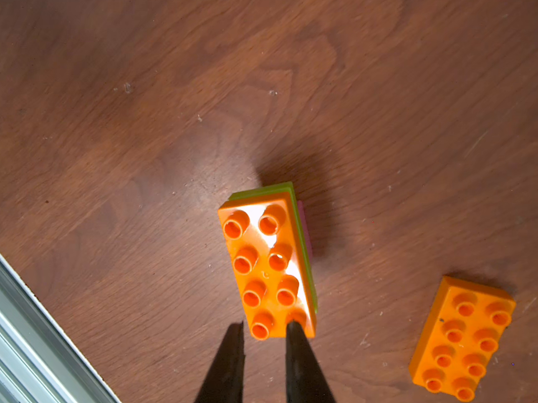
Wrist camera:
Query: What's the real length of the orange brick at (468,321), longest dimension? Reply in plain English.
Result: Somewhere around 63 millimetres.
